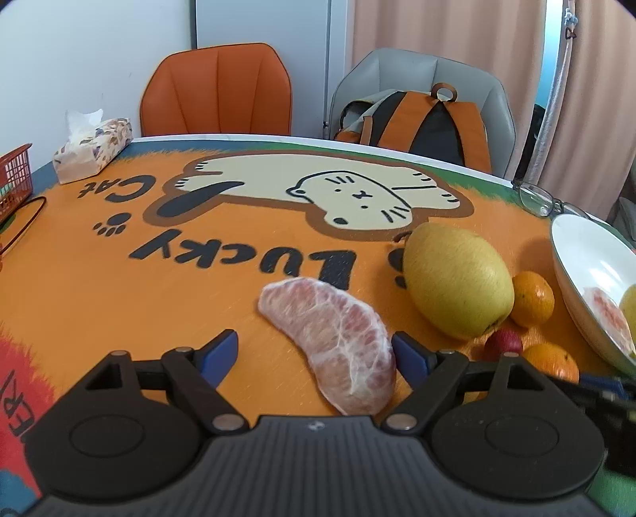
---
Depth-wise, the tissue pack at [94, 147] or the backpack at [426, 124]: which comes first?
I'd say the tissue pack.
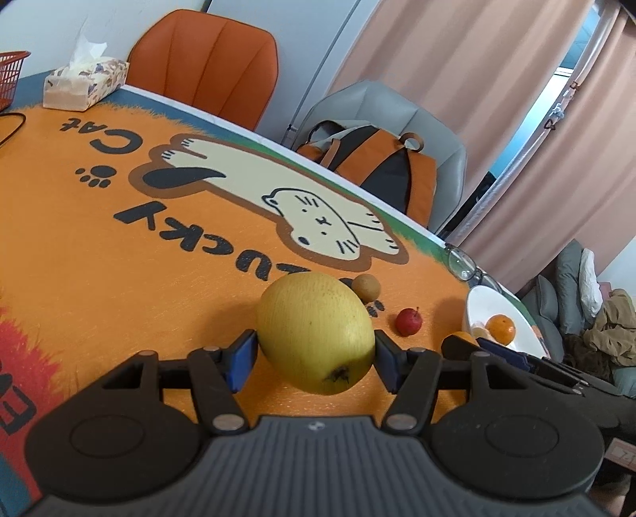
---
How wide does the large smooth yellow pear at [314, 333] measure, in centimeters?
I'd estimate 5.6 cm.
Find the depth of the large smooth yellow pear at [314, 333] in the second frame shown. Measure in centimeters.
12.2 cm, roughly.
